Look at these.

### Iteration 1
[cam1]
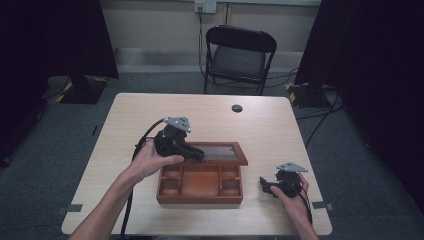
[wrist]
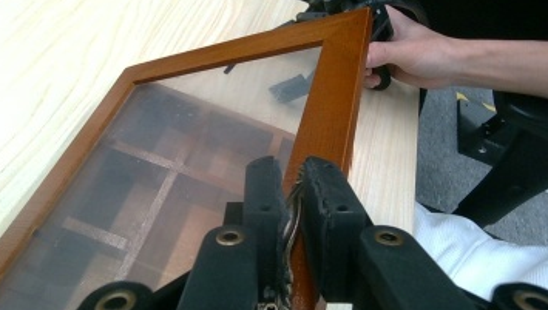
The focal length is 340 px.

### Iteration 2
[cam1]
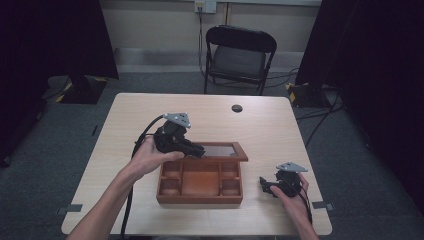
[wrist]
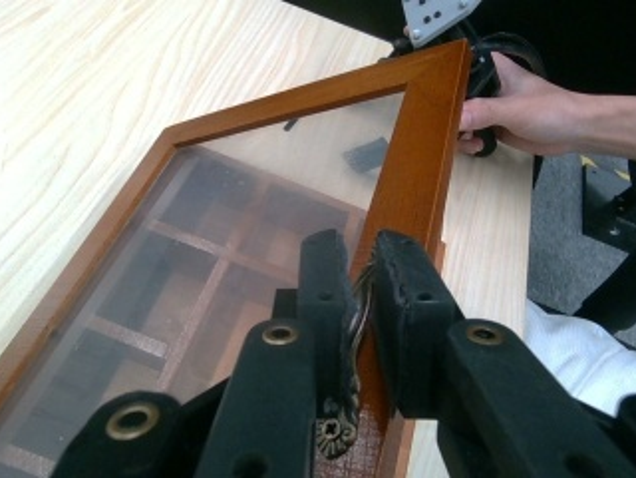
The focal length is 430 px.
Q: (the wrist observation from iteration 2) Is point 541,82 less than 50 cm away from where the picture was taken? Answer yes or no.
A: Yes
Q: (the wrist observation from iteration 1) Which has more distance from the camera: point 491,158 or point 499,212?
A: Point 491,158 is the farther one.
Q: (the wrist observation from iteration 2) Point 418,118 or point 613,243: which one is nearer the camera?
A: That's point 418,118.
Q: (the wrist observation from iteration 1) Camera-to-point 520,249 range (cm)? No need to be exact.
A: 39 cm or so.
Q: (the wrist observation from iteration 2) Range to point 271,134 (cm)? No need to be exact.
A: Point 271,134 sits about 26 cm away.
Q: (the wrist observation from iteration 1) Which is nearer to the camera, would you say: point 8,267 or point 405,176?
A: That's point 8,267.
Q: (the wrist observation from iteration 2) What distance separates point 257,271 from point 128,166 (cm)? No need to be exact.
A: 19 cm or so.
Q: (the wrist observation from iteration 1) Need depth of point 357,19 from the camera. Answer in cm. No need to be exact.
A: Its depth is about 21 cm.
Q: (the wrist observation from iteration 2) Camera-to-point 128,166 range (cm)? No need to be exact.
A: The depth is 33 cm.
